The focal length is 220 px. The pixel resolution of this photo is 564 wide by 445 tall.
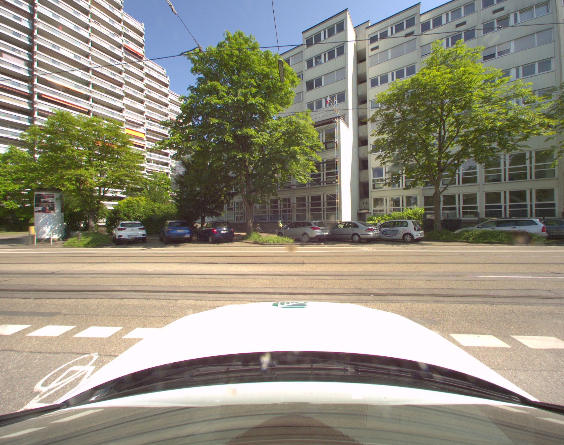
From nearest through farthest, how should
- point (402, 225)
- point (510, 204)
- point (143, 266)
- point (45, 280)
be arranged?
point (45, 280) < point (143, 266) < point (402, 225) < point (510, 204)

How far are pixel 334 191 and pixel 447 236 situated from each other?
1067cm

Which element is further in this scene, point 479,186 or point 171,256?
point 479,186

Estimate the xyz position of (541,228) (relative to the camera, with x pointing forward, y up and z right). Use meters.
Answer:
(12.31, -0.32, 15.21)

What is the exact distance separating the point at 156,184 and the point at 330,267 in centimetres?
5336

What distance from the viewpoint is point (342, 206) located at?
72.4 ft

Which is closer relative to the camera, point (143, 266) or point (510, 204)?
point (143, 266)

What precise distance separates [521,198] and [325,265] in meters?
29.1

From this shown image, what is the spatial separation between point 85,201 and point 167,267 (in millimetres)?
17421

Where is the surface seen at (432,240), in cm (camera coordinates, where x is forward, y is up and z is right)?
(1419, -120, 1000)

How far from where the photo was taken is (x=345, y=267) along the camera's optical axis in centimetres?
642

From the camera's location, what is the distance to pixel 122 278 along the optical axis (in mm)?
5793

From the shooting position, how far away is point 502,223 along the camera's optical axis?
13.7 m

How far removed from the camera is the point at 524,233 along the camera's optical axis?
1191 centimetres

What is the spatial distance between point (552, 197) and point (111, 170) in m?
39.0

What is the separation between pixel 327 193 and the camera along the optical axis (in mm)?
22635

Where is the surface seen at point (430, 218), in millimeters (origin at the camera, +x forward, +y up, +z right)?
(20270, 380, 14176)

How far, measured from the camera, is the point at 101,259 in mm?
8904

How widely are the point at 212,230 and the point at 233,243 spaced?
1.67m

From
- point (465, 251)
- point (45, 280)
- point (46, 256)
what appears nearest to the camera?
point (45, 280)

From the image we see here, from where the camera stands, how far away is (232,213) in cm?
3035

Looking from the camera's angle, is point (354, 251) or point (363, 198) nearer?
point (354, 251)

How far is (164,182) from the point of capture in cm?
4999
